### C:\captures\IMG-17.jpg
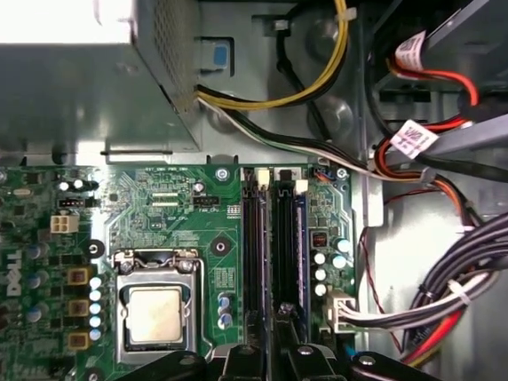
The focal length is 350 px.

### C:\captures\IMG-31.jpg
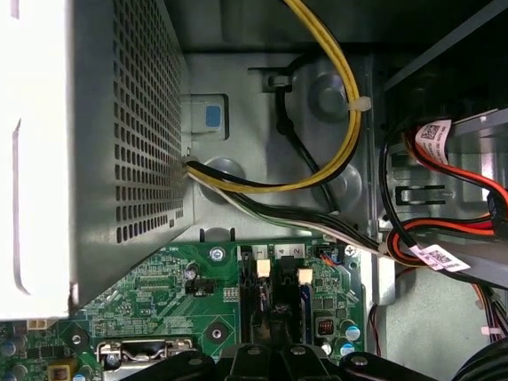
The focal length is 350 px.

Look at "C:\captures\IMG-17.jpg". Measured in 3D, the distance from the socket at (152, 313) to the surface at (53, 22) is 0.169m.
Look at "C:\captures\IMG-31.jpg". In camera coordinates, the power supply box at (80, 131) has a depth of 0.052m.
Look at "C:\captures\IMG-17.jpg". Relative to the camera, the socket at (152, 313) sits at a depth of 0.201m.
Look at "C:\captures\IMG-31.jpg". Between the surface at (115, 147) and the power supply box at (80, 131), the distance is 0.019m.
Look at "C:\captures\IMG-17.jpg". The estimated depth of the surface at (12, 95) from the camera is 0.103m.
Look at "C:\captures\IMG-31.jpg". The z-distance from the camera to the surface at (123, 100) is 0.076m.
